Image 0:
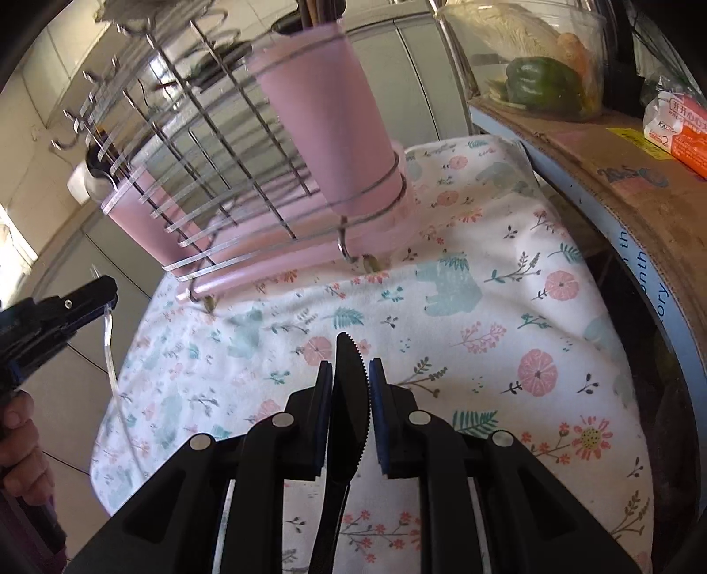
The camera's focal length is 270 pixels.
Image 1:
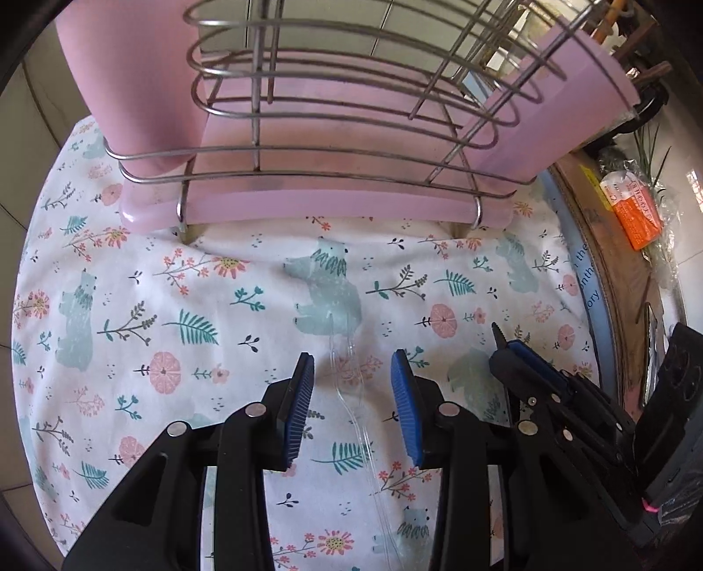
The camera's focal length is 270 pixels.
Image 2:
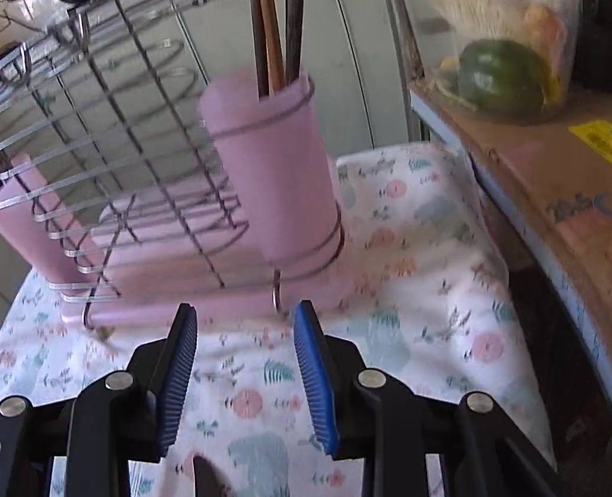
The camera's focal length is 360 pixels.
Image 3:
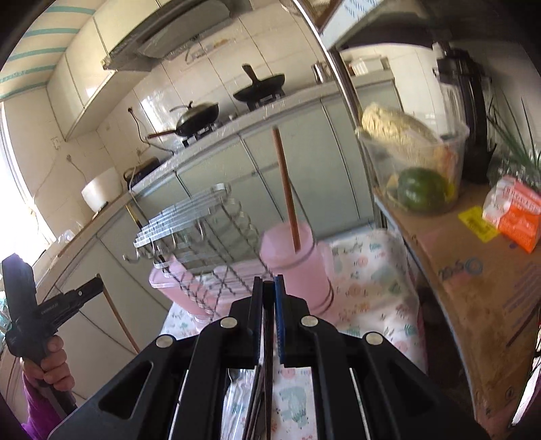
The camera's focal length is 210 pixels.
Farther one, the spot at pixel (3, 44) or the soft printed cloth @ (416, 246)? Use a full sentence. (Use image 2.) Between the spot at pixel (3, 44) and the soft printed cloth @ (416, 246), the greater distance from the camera belongs to the spot at pixel (3, 44).
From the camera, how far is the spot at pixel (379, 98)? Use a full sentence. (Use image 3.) Seen from the camera, the spot at pixel (379, 98) lies at a depth of 69.0 centimetres.
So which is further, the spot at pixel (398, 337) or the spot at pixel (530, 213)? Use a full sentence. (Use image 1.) Of the spot at pixel (398, 337) and the spot at pixel (530, 213), the more remote from the camera is the spot at pixel (530, 213).
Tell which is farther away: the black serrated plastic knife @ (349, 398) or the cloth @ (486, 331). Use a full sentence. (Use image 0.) Of the black serrated plastic knife @ (349, 398) and the cloth @ (486, 331), the more distant from the viewpoint is the cloth.
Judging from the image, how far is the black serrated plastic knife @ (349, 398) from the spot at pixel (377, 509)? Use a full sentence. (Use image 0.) The spot at pixel (377, 509) lies at a distance from the black serrated plastic knife @ (349, 398) of about 6.1 centimetres.
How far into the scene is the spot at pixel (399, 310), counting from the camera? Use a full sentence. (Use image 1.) In camera coordinates, the spot at pixel (399, 310) has a depth of 15.6 centimetres.
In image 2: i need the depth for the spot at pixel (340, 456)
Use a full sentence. The camera is separated from the spot at pixel (340, 456) by 6.8 centimetres.
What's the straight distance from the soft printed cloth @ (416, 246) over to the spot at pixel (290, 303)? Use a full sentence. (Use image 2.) Between the soft printed cloth @ (416, 246) and the spot at pixel (290, 303), the distance is 10.8 centimetres.
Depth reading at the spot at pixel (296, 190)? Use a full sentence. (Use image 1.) Measured from the camera, the spot at pixel (296, 190) is 12.5 centimetres away.
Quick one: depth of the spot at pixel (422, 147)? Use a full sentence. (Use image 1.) The estimated depth of the spot at pixel (422, 147) from the camera is 15.8 centimetres.
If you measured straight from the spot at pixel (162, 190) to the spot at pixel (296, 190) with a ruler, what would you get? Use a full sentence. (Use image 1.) The estimated distance from the spot at pixel (296, 190) to the spot at pixel (162, 190) is 7.1 centimetres.
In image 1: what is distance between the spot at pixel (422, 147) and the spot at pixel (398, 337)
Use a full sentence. The distance from the spot at pixel (422, 147) to the spot at pixel (398, 337) is 12.3 centimetres.
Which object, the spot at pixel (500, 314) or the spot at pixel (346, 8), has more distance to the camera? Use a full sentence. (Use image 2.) Comparing how far the spot at pixel (500, 314) and the spot at pixel (346, 8) are from the camera, the farther is the spot at pixel (346, 8).
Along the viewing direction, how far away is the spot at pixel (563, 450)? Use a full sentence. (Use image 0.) The distance between the lens and the spot at pixel (563, 450) is 7.8 centimetres.
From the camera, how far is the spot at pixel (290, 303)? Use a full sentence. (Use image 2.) The z-distance from the camera to the spot at pixel (290, 303) is 24.1 centimetres.
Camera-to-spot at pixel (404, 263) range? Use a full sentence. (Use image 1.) The estimated depth of the spot at pixel (404, 263) from the camera is 16.7 centimetres.
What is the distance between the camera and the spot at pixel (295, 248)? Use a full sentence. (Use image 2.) Seen from the camera, the spot at pixel (295, 248) lies at a depth of 22.3 centimetres.
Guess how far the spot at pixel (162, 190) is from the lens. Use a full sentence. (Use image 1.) The distance from the camera to the spot at pixel (162, 190) is 10.5 centimetres.
